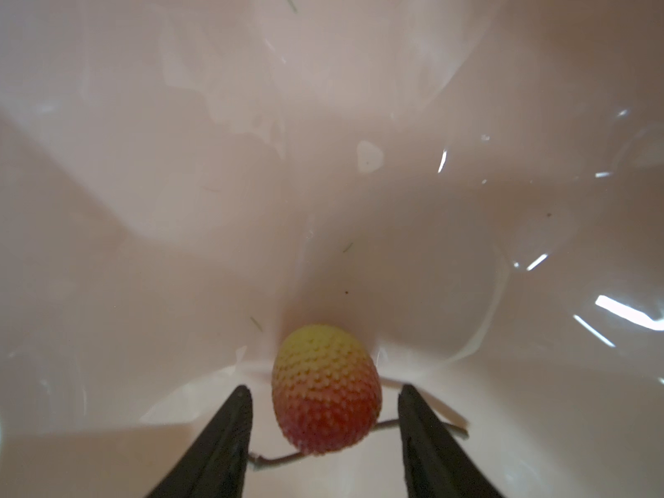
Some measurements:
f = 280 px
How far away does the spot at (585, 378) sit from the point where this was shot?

9.9cm

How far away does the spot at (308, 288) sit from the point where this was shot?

10.5cm

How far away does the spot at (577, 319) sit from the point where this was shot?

9.3cm

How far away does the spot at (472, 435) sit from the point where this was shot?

11.8cm

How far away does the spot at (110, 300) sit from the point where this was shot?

7.9cm

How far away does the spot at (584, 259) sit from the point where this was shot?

8.5cm

